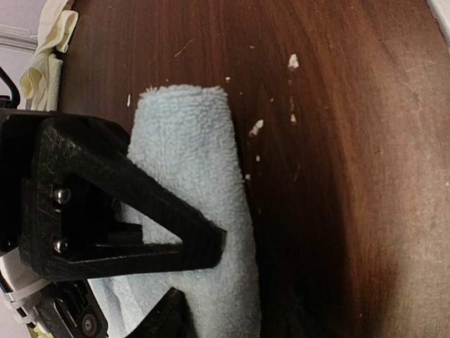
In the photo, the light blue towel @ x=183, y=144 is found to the left of the gripper.
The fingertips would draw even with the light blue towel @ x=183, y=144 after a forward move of 0.017 meters.
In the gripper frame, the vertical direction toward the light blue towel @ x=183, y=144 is up.
